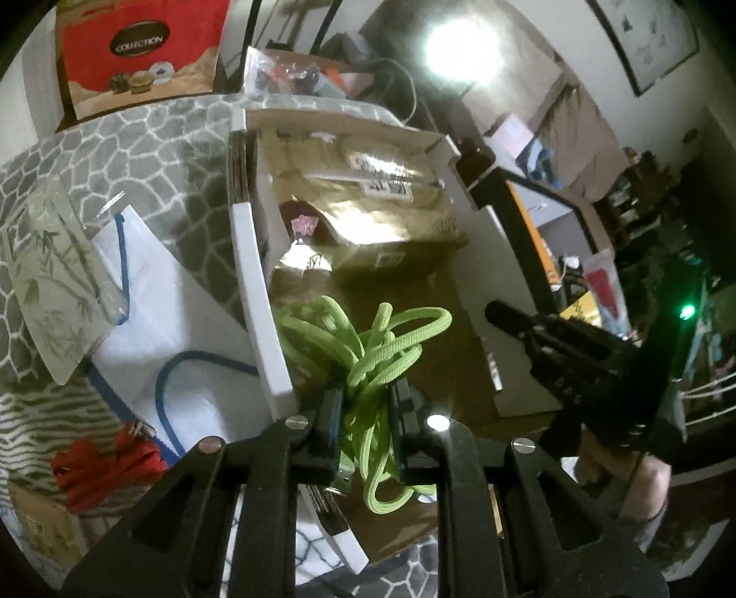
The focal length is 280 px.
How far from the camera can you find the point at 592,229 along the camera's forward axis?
1.247m

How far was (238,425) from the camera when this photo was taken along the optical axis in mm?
132

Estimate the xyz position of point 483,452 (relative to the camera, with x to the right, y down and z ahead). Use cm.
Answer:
(3.4, 4.6, 6.9)

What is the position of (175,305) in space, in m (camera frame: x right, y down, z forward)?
(-0.109, 0.005, 0.137)

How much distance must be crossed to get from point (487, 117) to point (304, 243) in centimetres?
90.7

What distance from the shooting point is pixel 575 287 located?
1.036 ft

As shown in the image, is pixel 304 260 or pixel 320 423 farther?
pixel 304 260

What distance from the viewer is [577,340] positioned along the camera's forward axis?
162mm

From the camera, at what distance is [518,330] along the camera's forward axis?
17.4cm

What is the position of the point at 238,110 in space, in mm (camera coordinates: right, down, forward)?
(-73, -108, 127)

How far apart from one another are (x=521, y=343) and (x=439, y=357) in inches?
2.54

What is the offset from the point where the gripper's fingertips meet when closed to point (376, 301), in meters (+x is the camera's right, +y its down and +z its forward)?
(0.008, -0.031, 0.063)

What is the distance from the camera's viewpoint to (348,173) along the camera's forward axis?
5.77 inches

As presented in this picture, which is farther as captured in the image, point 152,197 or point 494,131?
point 494,131

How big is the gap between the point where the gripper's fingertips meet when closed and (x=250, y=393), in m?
0.067

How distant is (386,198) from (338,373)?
97 mm

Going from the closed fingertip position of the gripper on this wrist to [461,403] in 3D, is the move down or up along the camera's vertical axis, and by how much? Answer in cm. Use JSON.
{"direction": "down", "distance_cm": 4.7}

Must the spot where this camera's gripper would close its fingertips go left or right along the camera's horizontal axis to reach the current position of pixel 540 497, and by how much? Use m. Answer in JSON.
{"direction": "right", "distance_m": 0.041}

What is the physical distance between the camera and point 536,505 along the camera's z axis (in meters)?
0.042

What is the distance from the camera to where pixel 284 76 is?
47.0 cm

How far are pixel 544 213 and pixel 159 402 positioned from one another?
1.797 ft

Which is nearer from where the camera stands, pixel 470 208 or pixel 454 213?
pixel 454 213

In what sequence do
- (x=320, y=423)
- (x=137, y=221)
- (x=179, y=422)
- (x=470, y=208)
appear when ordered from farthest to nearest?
(x=470, y=208) → (x=137, y=221) → (x=179, y=422) → (x=320, y=423)

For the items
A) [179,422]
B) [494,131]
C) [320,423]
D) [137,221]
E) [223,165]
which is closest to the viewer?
[320,423]

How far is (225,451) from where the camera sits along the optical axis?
65 mm

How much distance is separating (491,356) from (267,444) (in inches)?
7.72

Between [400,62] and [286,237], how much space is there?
0.701 metres
